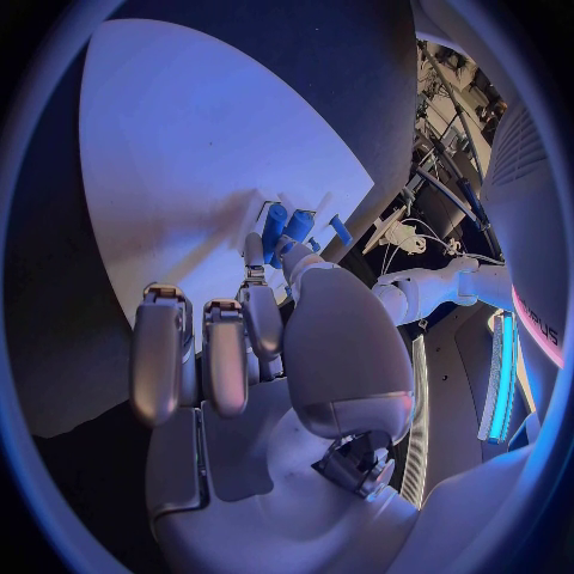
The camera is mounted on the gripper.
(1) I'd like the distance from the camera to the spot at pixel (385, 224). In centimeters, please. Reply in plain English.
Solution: The distance from the camera to the spot at pixel (385, 224) is 135.0 centimeters.
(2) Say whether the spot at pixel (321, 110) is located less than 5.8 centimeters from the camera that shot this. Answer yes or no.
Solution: No
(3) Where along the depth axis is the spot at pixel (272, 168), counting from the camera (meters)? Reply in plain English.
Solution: The spot at pixel (272, 168) is at a depth of 0.113 meters.
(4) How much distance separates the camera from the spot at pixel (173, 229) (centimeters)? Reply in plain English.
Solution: In this image, the depth of the spot at pixel (173, 229) is roughly 9.4 centimeters.
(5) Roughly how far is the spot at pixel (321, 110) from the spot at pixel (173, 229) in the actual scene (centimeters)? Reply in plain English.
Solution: Measured point to point, the spot at pixel (321, 110) and the spot at pixel (173, 229) are 13.1 centimeters apart.
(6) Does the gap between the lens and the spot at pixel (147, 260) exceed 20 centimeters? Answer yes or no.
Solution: No
